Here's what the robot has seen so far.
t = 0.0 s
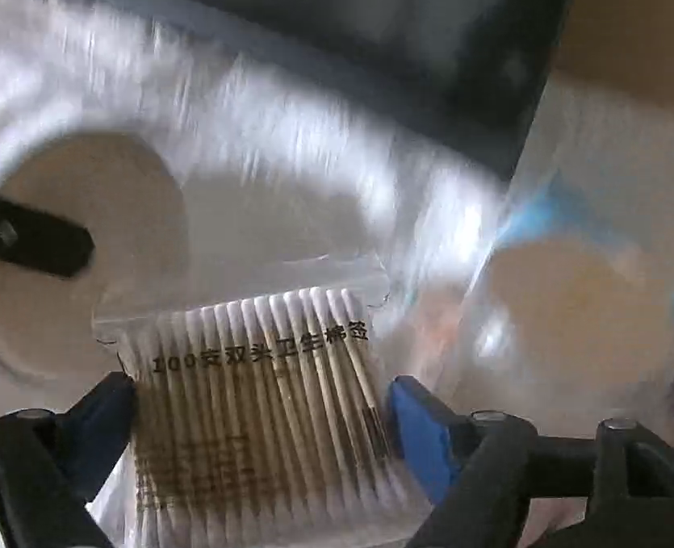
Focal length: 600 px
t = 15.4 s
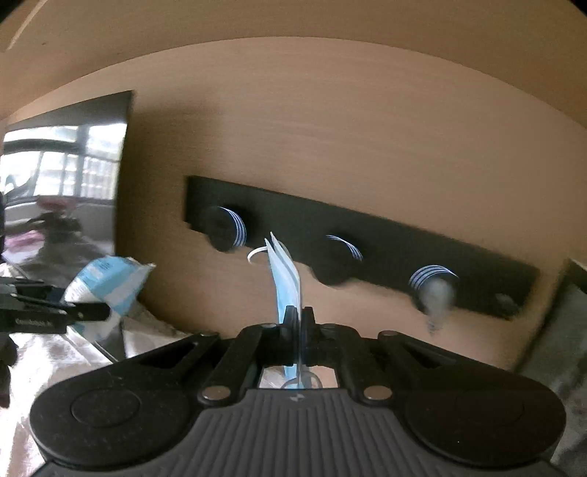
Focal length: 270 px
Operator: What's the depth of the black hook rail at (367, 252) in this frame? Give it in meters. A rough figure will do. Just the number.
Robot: 0.29
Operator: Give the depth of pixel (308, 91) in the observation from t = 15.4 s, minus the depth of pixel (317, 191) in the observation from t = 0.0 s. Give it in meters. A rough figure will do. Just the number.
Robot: -0.09
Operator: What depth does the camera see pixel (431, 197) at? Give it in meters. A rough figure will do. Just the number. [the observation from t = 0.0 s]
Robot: 0.34
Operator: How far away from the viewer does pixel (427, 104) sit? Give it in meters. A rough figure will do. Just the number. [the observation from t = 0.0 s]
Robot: 0.27
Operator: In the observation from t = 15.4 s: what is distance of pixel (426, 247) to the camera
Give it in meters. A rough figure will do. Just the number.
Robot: 0.27
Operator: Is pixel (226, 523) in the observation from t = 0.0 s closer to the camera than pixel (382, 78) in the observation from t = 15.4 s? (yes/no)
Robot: yes
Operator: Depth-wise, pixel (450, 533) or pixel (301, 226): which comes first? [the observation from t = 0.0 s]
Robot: pixel (450, 533)
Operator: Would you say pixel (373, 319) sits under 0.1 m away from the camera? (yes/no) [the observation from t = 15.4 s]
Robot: no
